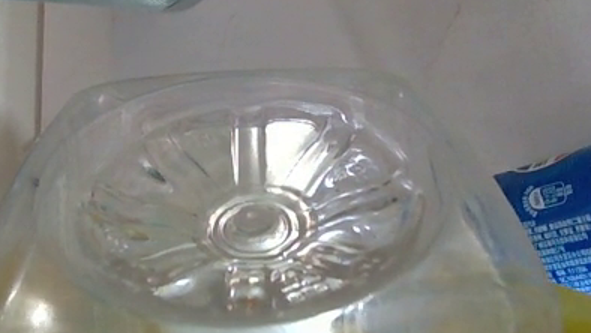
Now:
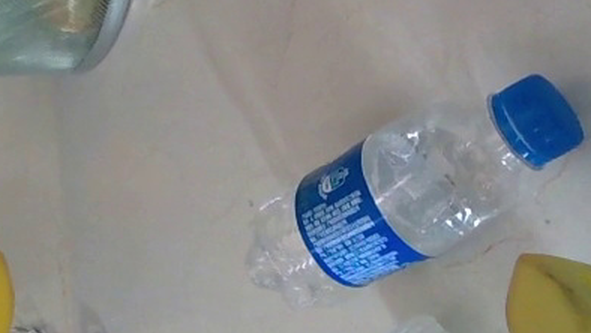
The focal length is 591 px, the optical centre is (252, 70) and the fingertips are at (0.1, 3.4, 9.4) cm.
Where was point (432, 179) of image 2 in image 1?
out of view
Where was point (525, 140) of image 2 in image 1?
out of view
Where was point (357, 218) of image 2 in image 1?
[582, 247]
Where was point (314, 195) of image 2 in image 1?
[517, 208]
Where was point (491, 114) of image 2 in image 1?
out of view
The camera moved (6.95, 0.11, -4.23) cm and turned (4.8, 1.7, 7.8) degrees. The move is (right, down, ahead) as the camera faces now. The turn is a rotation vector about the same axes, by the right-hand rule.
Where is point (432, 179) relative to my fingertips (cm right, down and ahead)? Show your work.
In image 1: out of view, so can't triangulate
Depth ≈ 21.8 cm
Right of the camera = (x - centre x) · depth / focal length = (432 - 252) · 21.8 / 591 = 6.6 cm
Down from the camera = (y - centre y) · depth / focal length = (179 - 70) · 21.8 / 591 = 4.0 cm
Offset = (right, down, depth) - fingertips = (6.6, 4.0, 21.8) - (0.1, 3.4, 9.4) = (6.5, 0.6, 12.4) cm
Would closing now pinch that exact spot? no
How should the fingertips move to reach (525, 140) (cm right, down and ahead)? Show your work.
In image 1: out of view, so can't triangulate
Depth ≈ 20.3 cm
Right of the camera = (x - centre x) · depth / focal length = (525 - 252) · 20.3 / 591 = 9.4 cm
Down from the camera = (y - centre y) · depth / focal length = (140 - 70) · 20.3 / 591 = 2.4 cm
Offset = (right, down, depth) - fingertips = (9.4, 2.4, 20.3) - (0.1, 3.4, 9.4) = (9.3, -1.0, 10.9) cm
Would closing now pinch that exact spot? no
